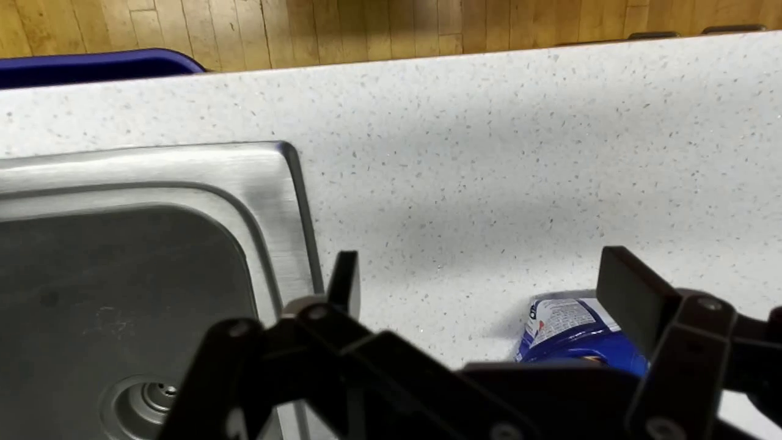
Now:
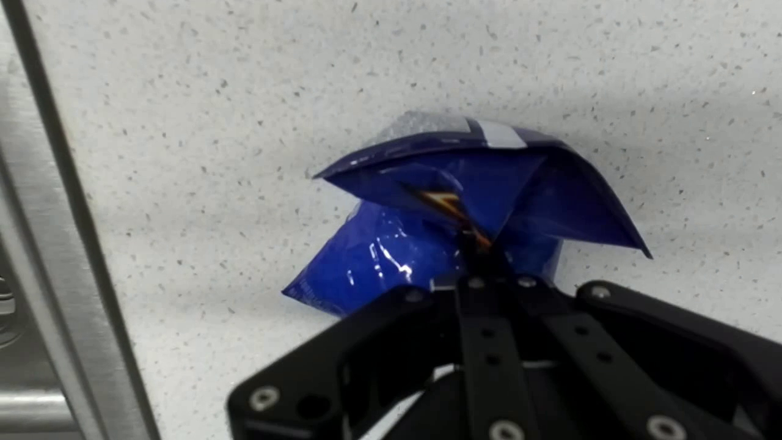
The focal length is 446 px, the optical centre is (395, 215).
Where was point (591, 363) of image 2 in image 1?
on the gripper
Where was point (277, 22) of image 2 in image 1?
[459, 262]
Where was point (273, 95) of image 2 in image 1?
[454, 298]
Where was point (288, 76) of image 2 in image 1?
[463, 288]
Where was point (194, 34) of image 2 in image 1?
[413, 273]
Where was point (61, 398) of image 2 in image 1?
out of view
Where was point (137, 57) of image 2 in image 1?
[379, 288]
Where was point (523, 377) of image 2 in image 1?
on the gripper
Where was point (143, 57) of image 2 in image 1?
[382, 288]
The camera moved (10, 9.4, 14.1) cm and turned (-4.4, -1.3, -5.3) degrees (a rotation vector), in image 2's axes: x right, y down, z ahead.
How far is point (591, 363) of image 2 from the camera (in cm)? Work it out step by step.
Same point in image 1: it moves with the camera, so can't triangulate
Depth by eye ≈ 8.4 cm
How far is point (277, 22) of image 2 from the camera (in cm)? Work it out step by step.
Same point in image 1: (459, 262)
Lens distortion: small
With the camera's turn undone = (459, 262) rotated by (4.4, 1.3, 5.3) degrees = (466, 234)
Shift in y = 234 − 22 = 212 px
Pixels from centre = 234 − 215 = 19 px
Depth = (focal length × move down − pixels from centre × move ahead) ÷ shift = (446 × 9.4 − 19 × 14.1) ÷ 212 = (4192.4 − 267.9) ÷ 212 = 3924.5 ÷ 212 = 18.5 cm
